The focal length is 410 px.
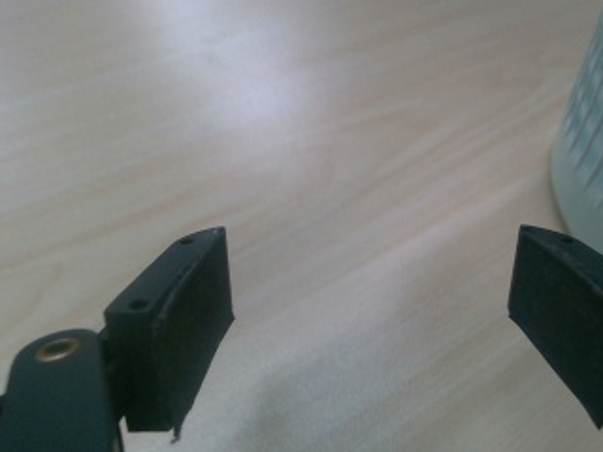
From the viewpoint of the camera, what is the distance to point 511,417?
128mm

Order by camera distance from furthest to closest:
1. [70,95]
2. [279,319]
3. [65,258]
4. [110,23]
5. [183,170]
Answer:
[110,23] → [70,95] → [183,170] → [65,258] → [279,319]

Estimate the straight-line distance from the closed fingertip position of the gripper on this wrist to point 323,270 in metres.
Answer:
0.054

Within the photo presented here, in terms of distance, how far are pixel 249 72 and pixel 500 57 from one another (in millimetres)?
156

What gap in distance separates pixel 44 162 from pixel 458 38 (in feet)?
0.826

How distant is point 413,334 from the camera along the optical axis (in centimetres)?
14.7

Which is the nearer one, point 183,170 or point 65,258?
point 65,258

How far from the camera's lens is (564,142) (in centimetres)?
16.6

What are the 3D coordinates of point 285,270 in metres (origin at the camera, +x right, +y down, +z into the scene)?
(-0.006, 0.018, 0.166)

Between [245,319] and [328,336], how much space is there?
3.2cm

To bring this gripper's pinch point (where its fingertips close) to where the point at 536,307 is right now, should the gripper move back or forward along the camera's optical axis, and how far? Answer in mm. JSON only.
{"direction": "back", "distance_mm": 27}

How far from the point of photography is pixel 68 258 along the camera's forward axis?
0.174 meters

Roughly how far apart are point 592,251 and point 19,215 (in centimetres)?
21.4

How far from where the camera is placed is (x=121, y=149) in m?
0.211

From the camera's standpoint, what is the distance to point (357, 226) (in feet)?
0.579

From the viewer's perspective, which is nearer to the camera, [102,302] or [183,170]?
[102,302]

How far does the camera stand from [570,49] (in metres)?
0.249

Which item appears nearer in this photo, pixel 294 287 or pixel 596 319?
pixel 596 319

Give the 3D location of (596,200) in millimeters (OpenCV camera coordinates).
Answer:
(106, -9, 139)

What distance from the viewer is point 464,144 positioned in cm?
20.3

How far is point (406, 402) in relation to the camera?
13.3 cm

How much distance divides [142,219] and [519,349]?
161 mm

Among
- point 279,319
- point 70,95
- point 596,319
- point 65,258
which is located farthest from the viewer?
point 70,95

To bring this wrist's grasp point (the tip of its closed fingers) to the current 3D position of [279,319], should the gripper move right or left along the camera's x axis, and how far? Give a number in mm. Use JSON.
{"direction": "left", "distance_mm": 26}

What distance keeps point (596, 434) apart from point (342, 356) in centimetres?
8.5

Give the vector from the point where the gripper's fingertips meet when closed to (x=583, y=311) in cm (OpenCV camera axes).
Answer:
(3.3, 0.8, -4.2)

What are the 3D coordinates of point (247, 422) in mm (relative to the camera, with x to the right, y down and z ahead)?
(-17, 64, 133)
